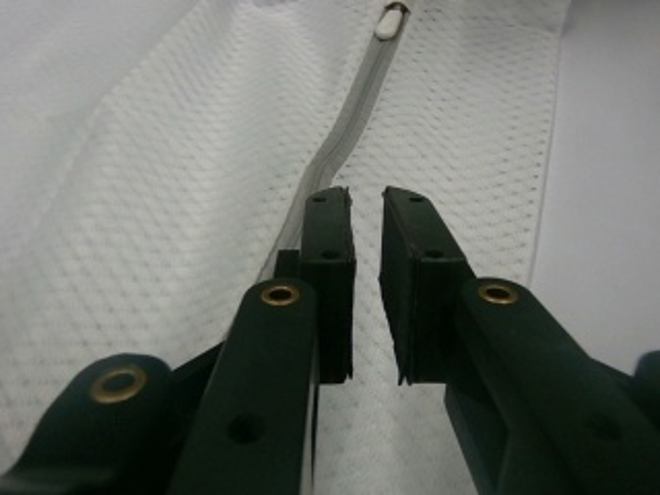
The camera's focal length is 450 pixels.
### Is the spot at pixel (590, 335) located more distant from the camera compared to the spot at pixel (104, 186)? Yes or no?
no

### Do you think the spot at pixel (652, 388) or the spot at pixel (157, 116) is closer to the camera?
the spot at pixel (652, 388)

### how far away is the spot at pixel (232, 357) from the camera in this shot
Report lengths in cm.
approx. 6.3 cm

